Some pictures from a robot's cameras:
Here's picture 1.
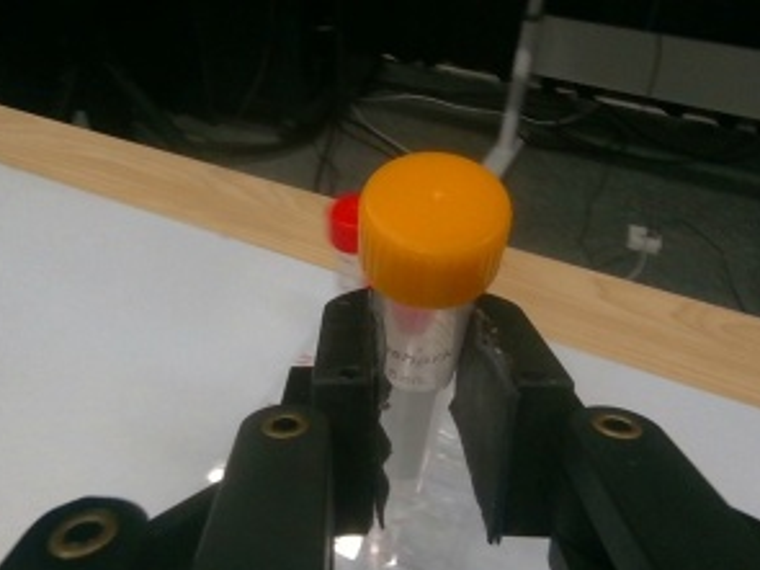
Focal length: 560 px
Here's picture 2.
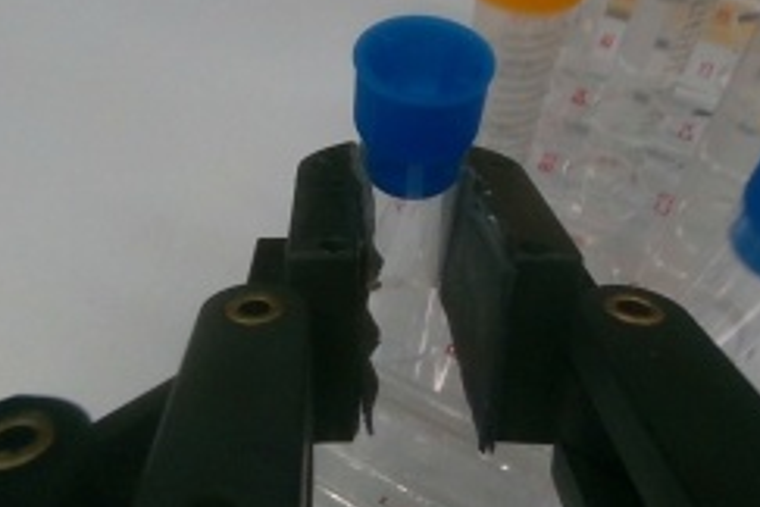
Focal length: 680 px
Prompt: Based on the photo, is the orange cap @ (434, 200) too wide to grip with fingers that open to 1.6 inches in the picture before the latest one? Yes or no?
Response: no

